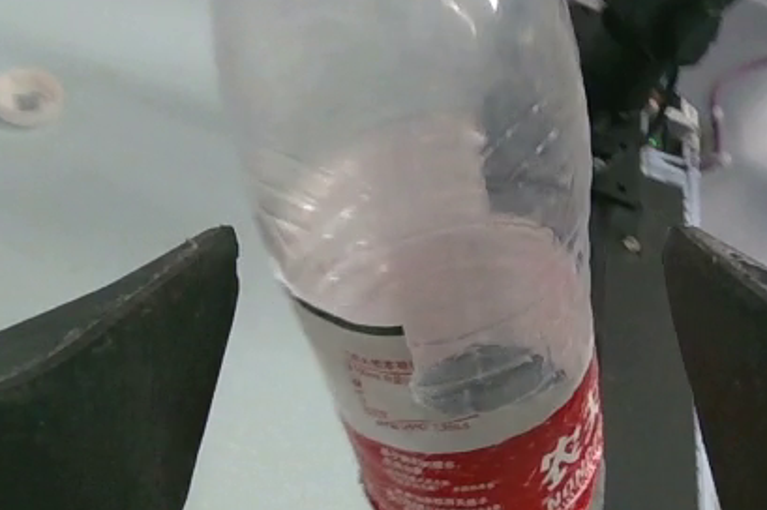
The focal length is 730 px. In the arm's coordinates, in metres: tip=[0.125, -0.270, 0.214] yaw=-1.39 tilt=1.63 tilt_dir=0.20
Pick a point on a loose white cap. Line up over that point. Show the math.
Loose white cap: at (23, 94)
Where the gripper would land: (451, 244)
Error right in the picture ≈ -0.169 m
Error up in the picture ≈ 0.190 m
Picture right, in the arm's axes = (cos(yaw), sin(yaw)) = (cos(-1.39), sin(-1.39)) = (0.180, -0.984)
Picture up, in the arm's axes = (-sin(yaw), cos(yaw)) = (0.984, 0.180)
Move = error right · picture right + error up · picture up = -0.169 · (0.180, -0.984) + 0.190 · (0.984, 0.180) = (0.157, 0.200) m
Target = tip + move = (0.125, -0.270) + (0.157, 0.200) = (0.282, -0.070) m
Distance to move = √(0.157² + 0.200²) = 0.254 m
Lined up before the move (within 0.02 m)? 0.254 ≥ 0.02, so no
